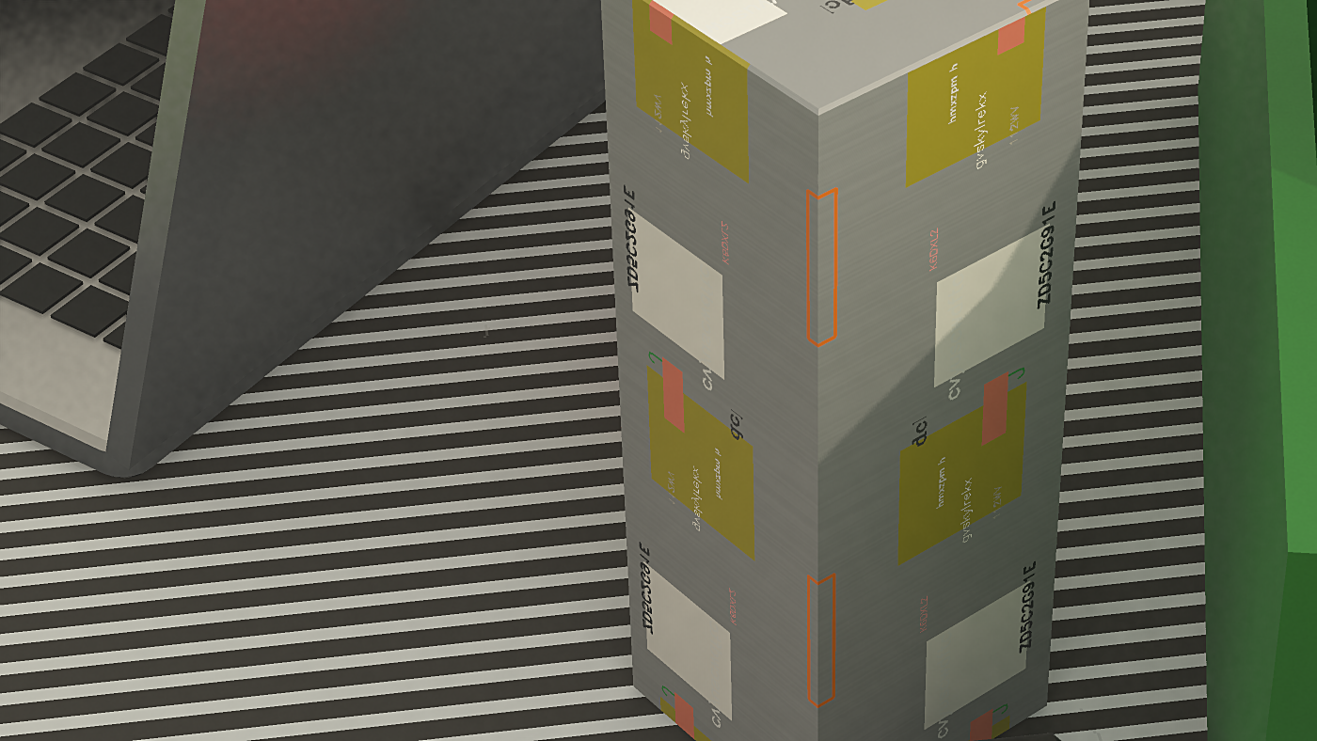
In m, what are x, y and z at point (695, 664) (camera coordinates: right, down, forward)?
(0.009, 0.067, 0.756)

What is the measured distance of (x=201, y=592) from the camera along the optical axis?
2.687ft

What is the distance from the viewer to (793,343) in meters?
0.663

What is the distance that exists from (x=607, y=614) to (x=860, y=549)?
0.125 metres

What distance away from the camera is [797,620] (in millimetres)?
709

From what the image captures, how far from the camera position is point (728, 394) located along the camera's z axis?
693 millimetres

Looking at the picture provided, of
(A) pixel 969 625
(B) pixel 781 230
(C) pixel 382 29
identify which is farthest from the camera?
(C) pixel 382 29

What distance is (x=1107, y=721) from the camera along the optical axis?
774mm

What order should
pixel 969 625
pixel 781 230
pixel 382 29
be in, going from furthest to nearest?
1. pixel 382 29
2. pixel 969 625
3. pixel 781 230

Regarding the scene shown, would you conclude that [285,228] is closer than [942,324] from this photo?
No

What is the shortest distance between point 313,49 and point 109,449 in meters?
0.127

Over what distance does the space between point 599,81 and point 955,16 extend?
333 mm

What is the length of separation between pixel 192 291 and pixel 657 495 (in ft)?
0.474

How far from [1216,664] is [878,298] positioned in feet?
0.474

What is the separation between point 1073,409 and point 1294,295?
0.245m

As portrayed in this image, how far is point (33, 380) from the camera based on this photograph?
868 millimetres

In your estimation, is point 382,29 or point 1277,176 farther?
point 382,29

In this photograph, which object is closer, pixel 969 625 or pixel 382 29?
pixel 969 625

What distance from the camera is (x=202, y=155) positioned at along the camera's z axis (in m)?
0.770

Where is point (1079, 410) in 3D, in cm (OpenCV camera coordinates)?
(11.0, 1.0, 86.5)

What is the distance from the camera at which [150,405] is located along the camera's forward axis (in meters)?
0.832

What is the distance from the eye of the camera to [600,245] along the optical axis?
36.53 inches

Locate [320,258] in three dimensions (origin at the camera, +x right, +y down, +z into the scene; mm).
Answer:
(-89, -30, 869)
